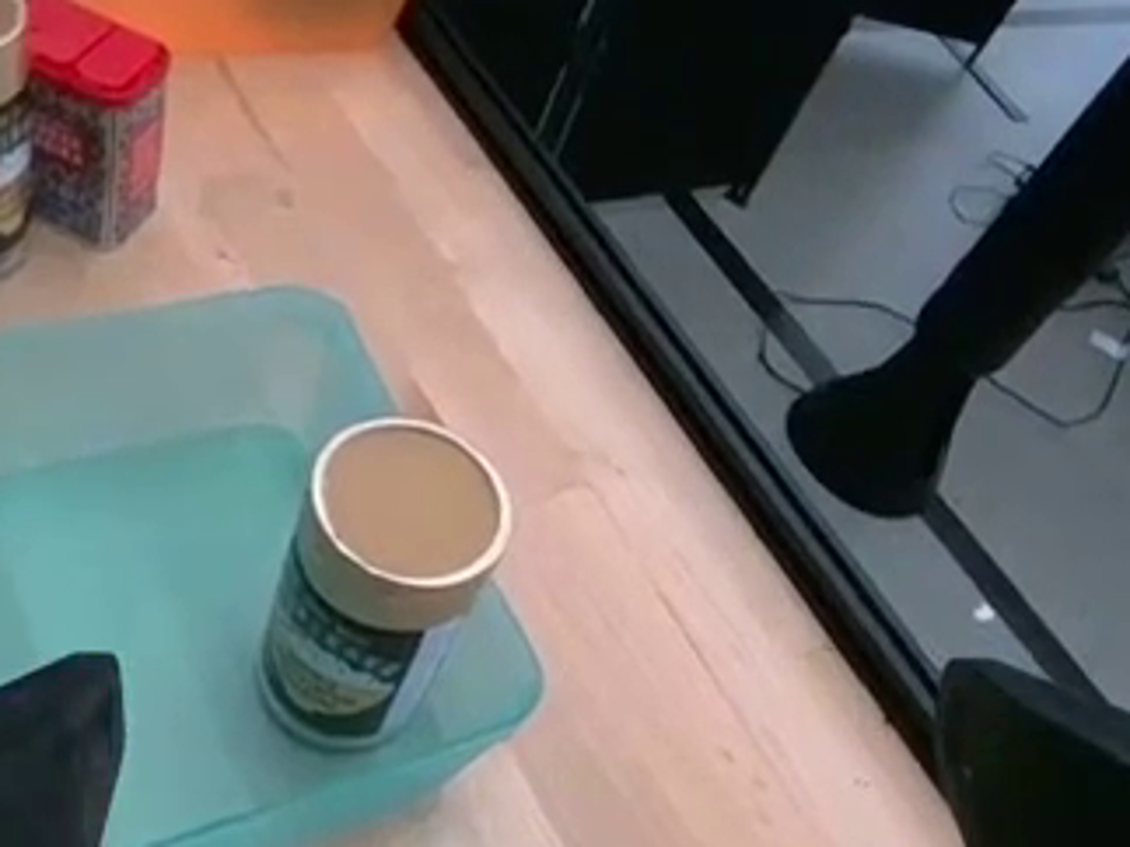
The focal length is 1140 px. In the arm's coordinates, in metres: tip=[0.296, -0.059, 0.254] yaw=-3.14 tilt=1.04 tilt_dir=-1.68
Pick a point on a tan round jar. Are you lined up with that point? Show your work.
Tan round jar: at (390, 582)
Spot straight below the gripper: below the picture
Gap right in the picture ≈ 0.010 m
Gap up in the picture ≈ 0.117 m
Picture right, in the arm's axes = (cos(yaw), sin(yaw)) = (cos(-3.14), sin(-3.14)) = (-1.000, -0.002)
Picture up, in the arm's axes = (-sin(yaw), cos(yaw)) = (0.002, -1.000)
Move = gap right * picture right + gap up * picture up = 0.010 * (-1.000, -0.002) + 0.117 * (0.002, -1.000) = (-0.010, -0.117) m
Goal = tip + move = (0.296, -0.059) + (-0.010, -0.117) = (0.286, -0.176) m
Length of the move = sqrt((-0.010)^2 + (-0.117)^2) = 0.117 m
Lined up (within 0.02 m)? 0.117 >= 0.02, so no
